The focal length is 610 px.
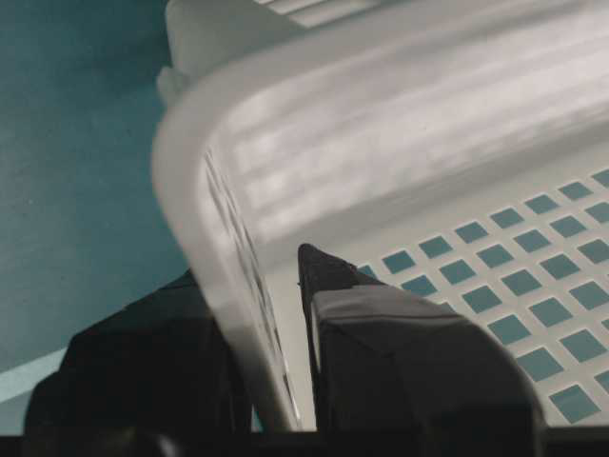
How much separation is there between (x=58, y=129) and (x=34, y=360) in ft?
0.305

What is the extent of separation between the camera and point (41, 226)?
208mm

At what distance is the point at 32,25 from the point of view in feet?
0.594

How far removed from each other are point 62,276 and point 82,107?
0.063m

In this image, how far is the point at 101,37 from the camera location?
7.41 inches

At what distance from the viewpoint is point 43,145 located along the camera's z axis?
0.197m

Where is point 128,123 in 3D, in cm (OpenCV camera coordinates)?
(-5.5, -3.5, 20.3)

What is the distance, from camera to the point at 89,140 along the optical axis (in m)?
0.201

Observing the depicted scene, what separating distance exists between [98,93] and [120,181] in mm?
31

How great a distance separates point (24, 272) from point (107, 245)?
0.030 meters

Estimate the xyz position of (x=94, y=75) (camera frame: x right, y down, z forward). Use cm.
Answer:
(-6.3, -4.8, 19.3)

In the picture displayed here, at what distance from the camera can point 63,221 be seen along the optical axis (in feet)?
0.688

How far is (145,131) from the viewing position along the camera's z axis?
0.674ft

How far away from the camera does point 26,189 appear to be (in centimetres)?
20.2

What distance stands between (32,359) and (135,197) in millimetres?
77

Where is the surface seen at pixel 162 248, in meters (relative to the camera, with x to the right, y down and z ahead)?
(-0.048, 0.008, 0.225)

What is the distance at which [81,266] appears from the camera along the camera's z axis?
0.218 meters

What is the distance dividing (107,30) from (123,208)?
2.40 inches
